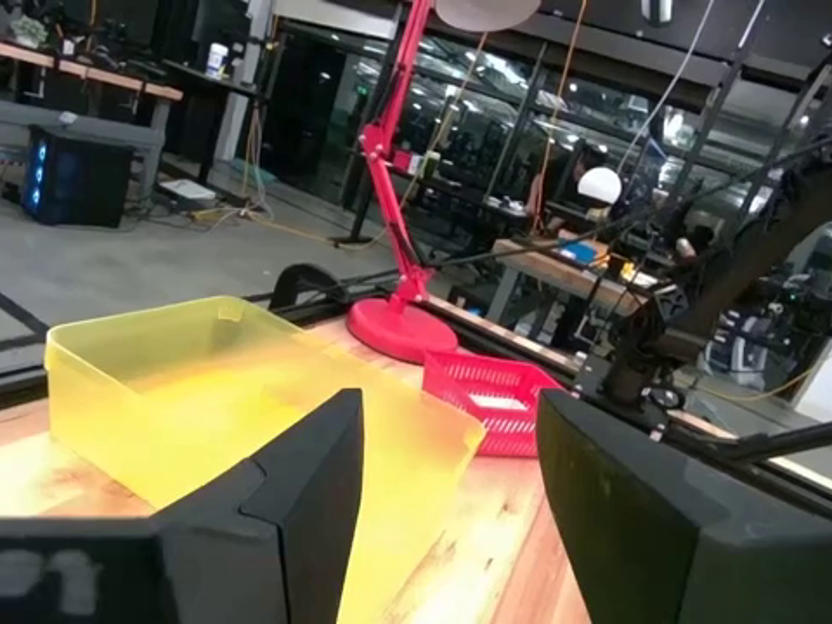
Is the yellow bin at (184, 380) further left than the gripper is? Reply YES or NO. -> YES.
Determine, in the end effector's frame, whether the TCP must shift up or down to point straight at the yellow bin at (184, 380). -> Down.
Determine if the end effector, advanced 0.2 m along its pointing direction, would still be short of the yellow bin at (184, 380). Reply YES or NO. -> YES.
